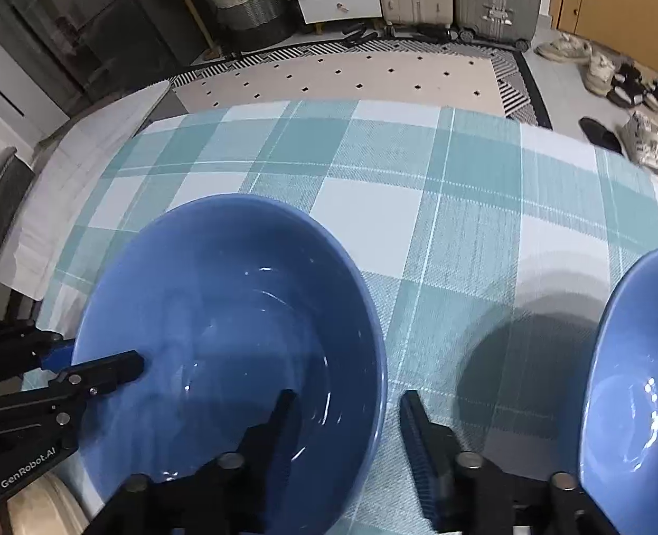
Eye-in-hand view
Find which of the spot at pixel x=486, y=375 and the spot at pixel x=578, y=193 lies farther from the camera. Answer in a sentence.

Of the spot at pixel x=486, y=375 and the spot at pixel x=578, y=193, the camera is farther from the spot at pixel x=578, y=193.

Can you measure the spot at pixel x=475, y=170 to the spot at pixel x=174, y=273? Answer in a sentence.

The Euclidean distance from the spot at pixel x=475, y=170 to the spot at pixel x=174, y=273 measures 22.1 cm.

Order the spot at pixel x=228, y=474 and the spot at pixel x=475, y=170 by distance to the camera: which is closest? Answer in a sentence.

When the spot at pixel x=228, y=474 and the spot at pixel x=475, y=170 are compared by distance to the camera, the closer is the spot at pixel x=228, y=474.

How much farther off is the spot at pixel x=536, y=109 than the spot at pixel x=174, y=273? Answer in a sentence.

From the camera, the spot at pixel x=536, y=109 is more distant than the spot at pixel x=174, y=273 by 63.7 cm.

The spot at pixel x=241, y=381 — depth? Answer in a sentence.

In this image, the depth of the spot at pixel x=241, y=381 is roughly 18.2 cm.

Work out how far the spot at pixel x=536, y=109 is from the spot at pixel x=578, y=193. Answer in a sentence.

Between the spot at pixel x=536, y=109 and the spot at pixel x=578, y=193, the distance is 90.5 cm.

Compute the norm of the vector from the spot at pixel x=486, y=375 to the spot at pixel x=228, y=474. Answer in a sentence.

The segment joining the spot at pixel x=486, y=375 and the spot at pixel x=228, y=474 has a length of 15.3 cm.

